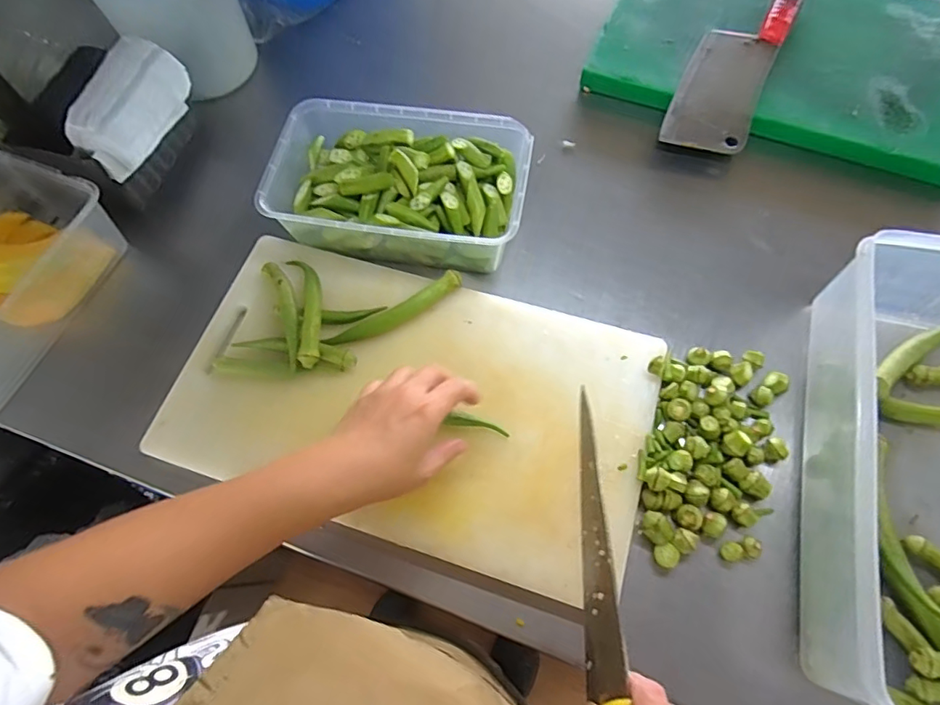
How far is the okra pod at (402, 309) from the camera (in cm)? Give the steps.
Edges: (327, 345), (458, 273)
True span: about 14.1 cm
Span in pixels = sqrt((458 - 327)^2 + (345 - 273)^2) = 149 px
Focal length: about 520 px
Distance = focal length * true span / span in pixels = 520 * 14.1 / 149 = 49.2 cm
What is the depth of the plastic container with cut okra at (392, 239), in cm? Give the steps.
Edges: (264, 168), (523, 203)
True span: about 27.0 cm
Span in pixels = sqrt((523 - 264)^2 + (203 - 168)^2) = 261 px
Distance = focal length * true span / span in pixels = 520 * 27.0 / 261 = 53.8 cm
